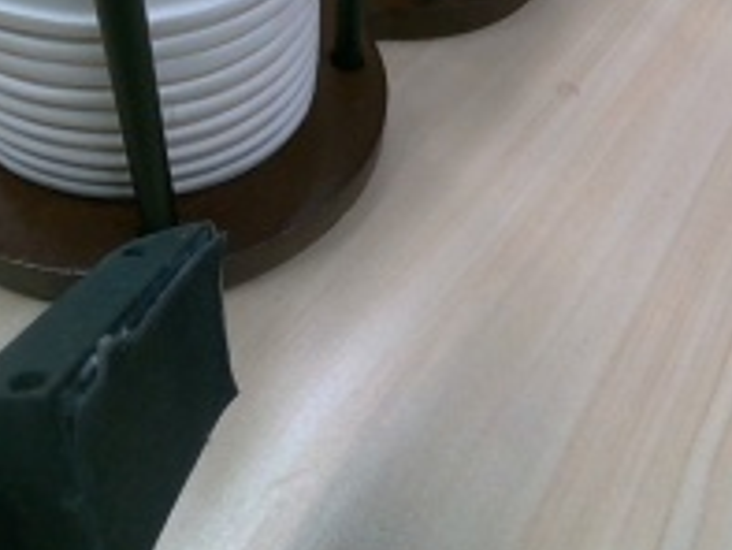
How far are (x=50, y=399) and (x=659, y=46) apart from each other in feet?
0.690

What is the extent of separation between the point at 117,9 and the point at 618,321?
0.115 m

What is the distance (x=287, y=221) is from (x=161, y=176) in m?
0.030

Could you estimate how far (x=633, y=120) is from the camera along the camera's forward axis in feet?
0.677

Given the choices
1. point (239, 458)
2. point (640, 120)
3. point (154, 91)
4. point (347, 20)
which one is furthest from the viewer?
point (640, 120)

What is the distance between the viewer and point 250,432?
0.492 feet

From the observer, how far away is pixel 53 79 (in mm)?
138

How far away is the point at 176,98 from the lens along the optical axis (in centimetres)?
14.3

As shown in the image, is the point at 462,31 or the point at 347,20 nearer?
the point at 347,20

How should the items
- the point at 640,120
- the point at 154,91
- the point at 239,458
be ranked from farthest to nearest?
the point at 640,120 > the point at 239,458 > the point at 154,91

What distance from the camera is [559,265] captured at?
177 millimetres

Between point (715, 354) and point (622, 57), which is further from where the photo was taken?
point (622, 57)

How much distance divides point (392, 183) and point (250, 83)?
0.153 ft

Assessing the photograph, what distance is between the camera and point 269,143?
16.9 cm

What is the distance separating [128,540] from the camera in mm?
76

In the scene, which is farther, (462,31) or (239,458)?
(462,31)

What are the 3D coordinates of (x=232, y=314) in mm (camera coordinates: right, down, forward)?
(-26, 7, 164)

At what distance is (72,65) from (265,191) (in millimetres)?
45

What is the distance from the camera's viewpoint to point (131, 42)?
0.379ft

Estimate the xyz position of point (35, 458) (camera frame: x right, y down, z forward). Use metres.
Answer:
(-0.025, 0.014, 0.066)

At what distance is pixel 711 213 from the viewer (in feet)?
0.622

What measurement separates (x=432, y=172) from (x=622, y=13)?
0.095 meters

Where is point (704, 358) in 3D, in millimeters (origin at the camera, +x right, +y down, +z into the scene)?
(72, 18, 166)
